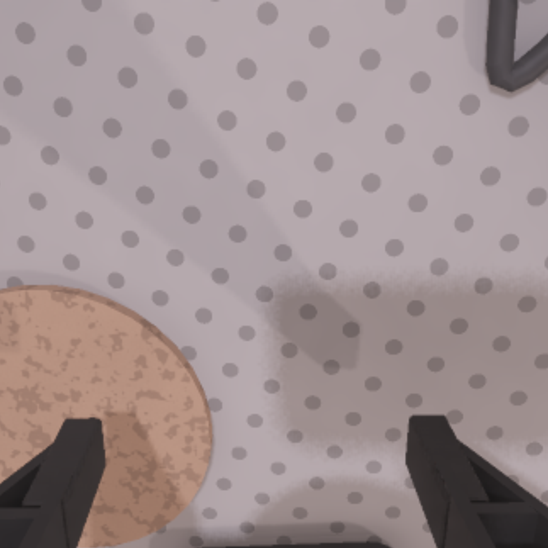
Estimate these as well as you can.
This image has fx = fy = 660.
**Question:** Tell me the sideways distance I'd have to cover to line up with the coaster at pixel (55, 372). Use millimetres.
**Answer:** That's 54 mm to the left.

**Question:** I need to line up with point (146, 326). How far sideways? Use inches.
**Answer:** From here, 1.1 in to the left.

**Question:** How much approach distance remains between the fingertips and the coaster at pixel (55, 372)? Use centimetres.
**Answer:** Roughly 2.2 cm ahead of the tips.

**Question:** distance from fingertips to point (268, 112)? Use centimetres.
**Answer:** Estimated at 7.8 cm.

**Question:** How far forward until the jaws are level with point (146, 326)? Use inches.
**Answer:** Roughly 0.8 in ahead of the tips.

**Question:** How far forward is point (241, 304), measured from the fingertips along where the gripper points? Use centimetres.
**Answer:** Approx. 2.0 cm.

